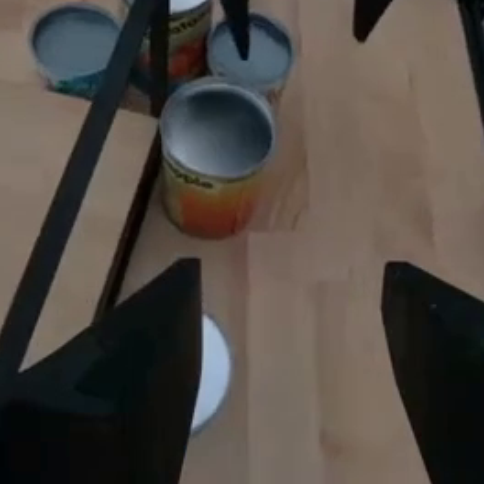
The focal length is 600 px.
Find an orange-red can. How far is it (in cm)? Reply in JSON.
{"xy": [219, 136], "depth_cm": 34.7}
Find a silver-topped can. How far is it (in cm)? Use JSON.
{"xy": [272, 57], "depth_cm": 43.3}
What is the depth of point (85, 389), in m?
0.060
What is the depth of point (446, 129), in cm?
48.9
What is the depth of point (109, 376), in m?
0.063
